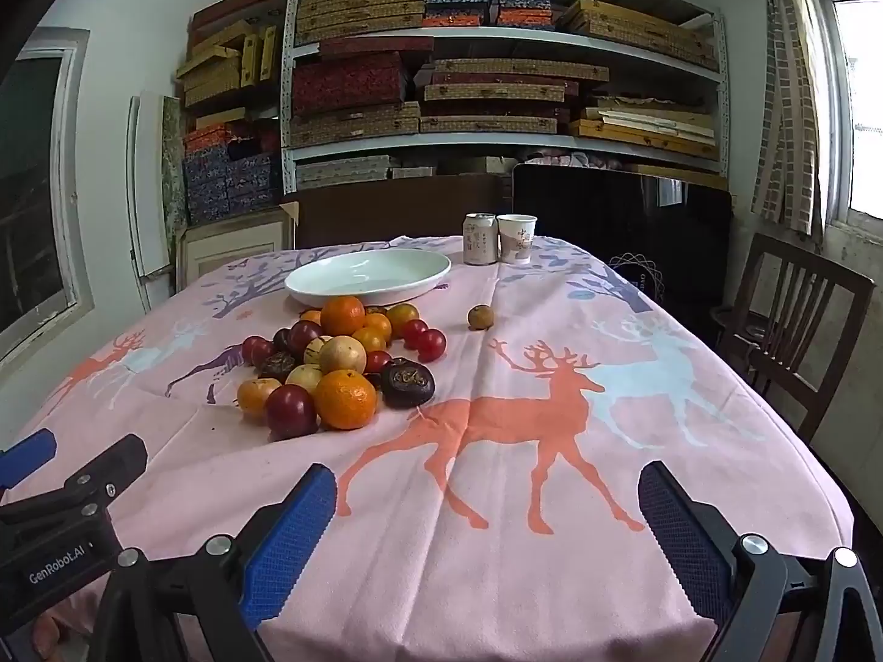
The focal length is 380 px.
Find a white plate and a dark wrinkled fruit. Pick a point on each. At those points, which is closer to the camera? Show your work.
White plate: pixel (386, 276), depth ≈ 59.2 cm
Dark wrinkled fruit: pixel (406, 383), depth ≈ 28.7 cm
Compare the depths: 28.7 < 59.2
Closer: dark wrinkled fruit
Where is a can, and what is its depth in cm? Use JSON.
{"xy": [481, 248], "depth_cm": 64.9}
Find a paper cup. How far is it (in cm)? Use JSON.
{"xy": [515, 226], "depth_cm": 62.4}
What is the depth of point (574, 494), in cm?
20.3
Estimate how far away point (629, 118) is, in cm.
119.1
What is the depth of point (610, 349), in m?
0.370
